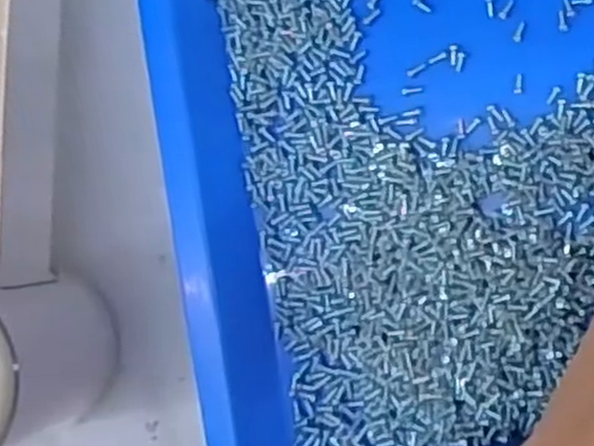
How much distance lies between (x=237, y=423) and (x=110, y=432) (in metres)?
0.06

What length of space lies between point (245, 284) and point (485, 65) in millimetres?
103

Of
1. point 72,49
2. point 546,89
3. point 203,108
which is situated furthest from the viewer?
point 72,49

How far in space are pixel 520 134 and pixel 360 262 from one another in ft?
0.21

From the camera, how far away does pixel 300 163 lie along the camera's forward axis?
0.883 feet

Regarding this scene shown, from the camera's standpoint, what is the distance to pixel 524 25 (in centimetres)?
24.0

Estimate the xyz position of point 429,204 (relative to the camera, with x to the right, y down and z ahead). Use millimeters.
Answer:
(41, -6, 250)

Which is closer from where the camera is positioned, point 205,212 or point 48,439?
point 205,212

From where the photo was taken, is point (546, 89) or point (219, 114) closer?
point (546, 89)

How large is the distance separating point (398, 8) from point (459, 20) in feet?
0.07

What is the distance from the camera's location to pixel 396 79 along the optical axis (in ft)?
0.84

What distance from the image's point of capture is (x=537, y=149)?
24.1cm

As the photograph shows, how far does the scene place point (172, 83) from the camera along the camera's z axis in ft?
0.86

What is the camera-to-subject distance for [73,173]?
298mm

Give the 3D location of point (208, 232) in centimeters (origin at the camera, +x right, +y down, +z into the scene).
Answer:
(-2.5, 0.2, 26.1)

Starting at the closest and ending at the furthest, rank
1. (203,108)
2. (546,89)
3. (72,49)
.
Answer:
(546,89)
(203,108)
(72,49)

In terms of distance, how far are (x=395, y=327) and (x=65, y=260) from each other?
11.4cm

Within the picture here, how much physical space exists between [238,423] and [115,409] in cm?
5.7

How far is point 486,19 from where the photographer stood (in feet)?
0.80

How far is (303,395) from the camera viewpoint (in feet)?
0.90

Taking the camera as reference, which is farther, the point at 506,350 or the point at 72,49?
the point at 72,49

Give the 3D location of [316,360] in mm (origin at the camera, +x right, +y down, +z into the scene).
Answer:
(8, 44, 272)

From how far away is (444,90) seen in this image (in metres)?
0.25
